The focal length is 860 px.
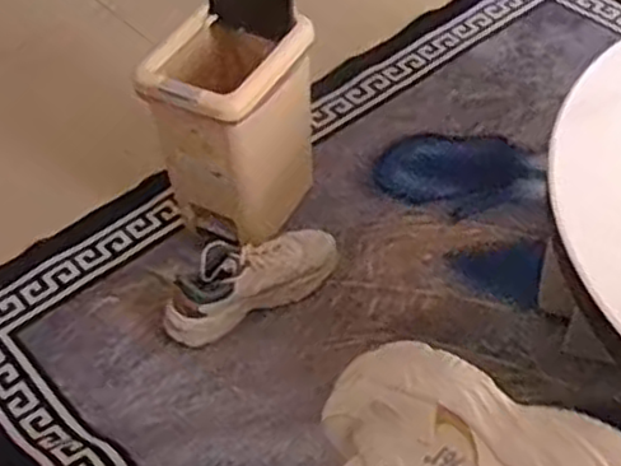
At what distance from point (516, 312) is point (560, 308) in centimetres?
6.8

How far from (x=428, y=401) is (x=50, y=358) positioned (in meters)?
0.876

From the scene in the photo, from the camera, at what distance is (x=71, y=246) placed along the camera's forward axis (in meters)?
1.438

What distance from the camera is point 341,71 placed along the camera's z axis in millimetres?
1784

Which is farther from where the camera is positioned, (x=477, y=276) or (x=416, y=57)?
(x=416, y=57)

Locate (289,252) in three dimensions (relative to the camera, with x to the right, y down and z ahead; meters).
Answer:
(-0.033, 0.031, 1.342)

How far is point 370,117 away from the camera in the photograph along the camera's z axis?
1.682 m

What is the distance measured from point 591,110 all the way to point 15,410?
89.8cm

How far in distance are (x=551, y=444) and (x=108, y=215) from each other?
1.117 m

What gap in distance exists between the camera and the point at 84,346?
1327mm

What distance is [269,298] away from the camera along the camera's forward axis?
4.359 ft

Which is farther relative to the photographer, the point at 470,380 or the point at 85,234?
the point at 85,234

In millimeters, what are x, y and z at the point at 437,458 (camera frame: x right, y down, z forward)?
(79, 141, 535)

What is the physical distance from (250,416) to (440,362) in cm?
72.9

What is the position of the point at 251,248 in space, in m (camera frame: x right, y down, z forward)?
(-0.091, 0.025, 1.334)

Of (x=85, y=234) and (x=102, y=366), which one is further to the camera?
(x=85, y=234)

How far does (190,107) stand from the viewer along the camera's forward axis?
1211 mm

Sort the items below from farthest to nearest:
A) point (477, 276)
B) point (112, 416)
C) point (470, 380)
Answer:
1. point (477, 276)
2. point (112, 416)
3. point (470, 380)

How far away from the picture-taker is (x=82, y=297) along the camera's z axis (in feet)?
4.560

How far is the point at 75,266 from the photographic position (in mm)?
1418

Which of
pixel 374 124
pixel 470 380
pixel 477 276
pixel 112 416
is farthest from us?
pixel 374 124

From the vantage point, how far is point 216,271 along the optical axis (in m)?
1.316

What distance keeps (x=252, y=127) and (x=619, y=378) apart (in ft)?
2.128
